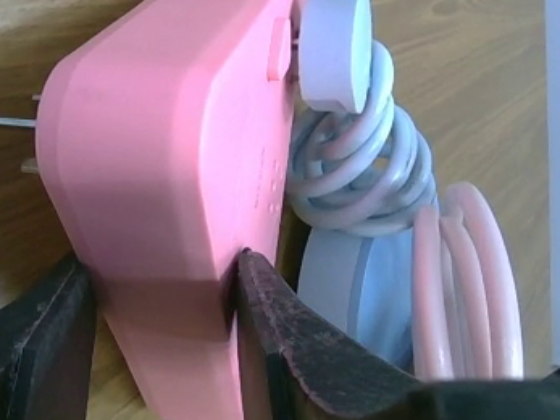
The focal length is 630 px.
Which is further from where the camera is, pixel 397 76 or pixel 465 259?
pixel 397 76

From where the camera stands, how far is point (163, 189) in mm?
106

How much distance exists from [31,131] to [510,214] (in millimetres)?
469

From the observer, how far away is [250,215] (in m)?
0.152

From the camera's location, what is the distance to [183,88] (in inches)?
4.10

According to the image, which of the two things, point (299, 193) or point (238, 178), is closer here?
point (238, 178)

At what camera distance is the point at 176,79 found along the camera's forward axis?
105 mm

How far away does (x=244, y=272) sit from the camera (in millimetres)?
127

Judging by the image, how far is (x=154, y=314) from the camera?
0.462 ft

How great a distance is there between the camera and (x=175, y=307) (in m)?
0.137

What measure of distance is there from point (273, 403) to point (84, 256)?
0.207 ft

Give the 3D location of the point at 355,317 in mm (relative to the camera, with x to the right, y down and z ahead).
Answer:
(27, 39, 239)

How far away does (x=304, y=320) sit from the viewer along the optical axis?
0.101 m

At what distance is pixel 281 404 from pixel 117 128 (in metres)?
0.053

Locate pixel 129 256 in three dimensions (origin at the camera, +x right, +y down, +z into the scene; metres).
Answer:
(-0.030, 0.009, 0.123)

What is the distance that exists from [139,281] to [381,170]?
0.129 metres

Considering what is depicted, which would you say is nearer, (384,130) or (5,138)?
(5,138)
